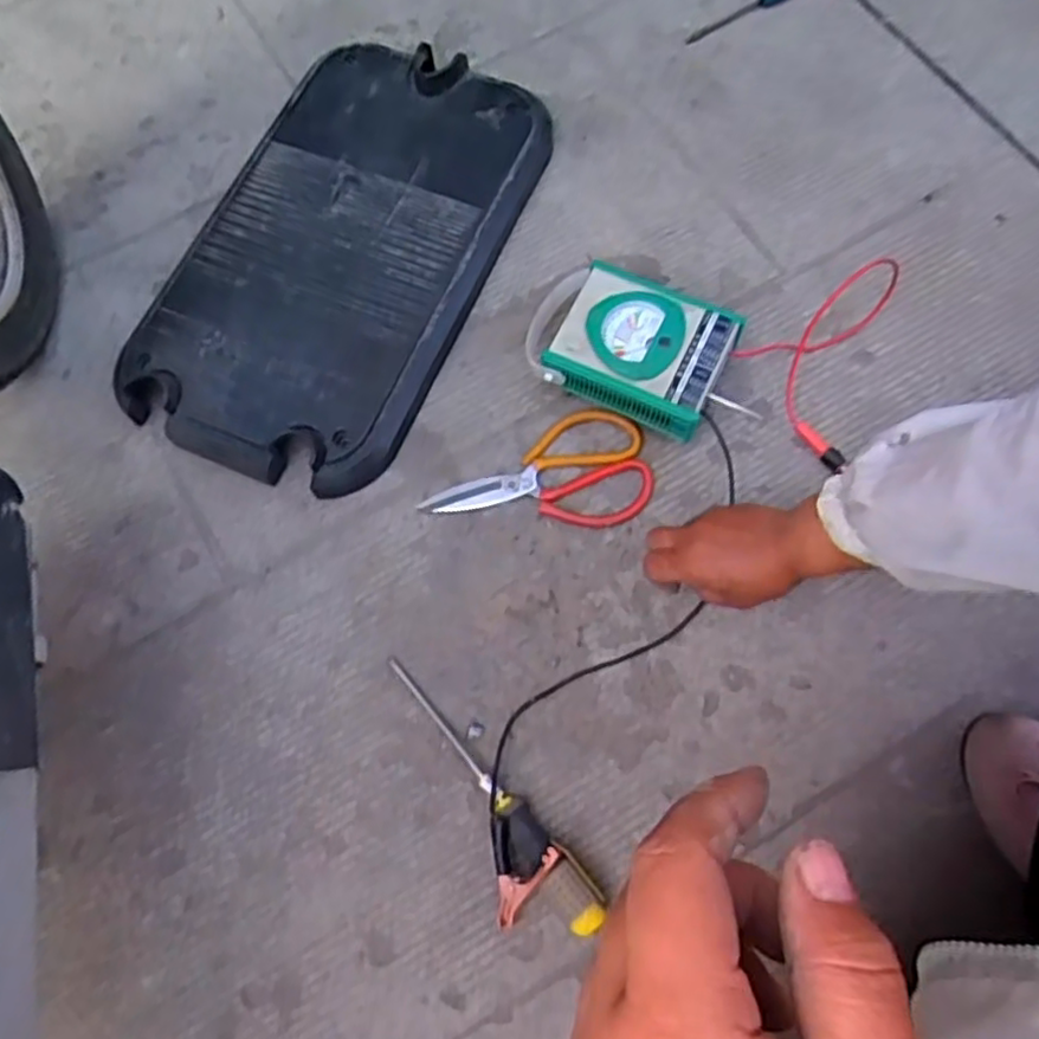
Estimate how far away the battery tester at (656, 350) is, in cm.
71.3
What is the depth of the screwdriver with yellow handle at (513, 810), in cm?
61.8
